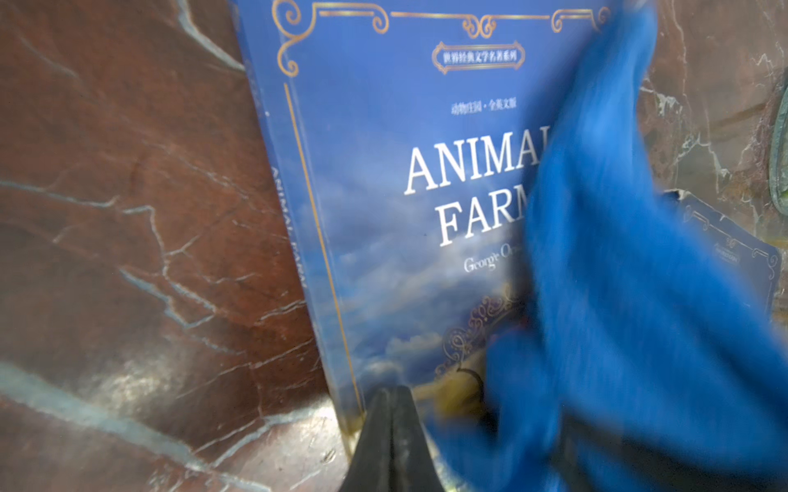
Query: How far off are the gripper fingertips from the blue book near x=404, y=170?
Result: 2.9 inches.
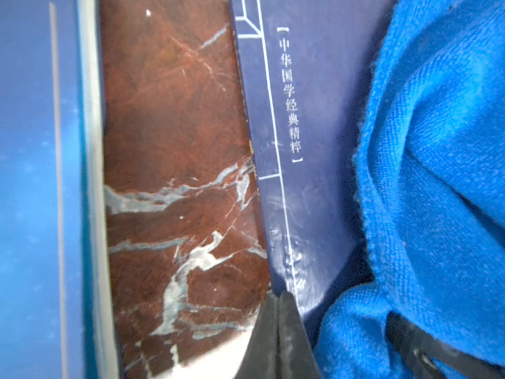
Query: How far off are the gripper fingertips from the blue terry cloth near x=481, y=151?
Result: 3.9 inches.
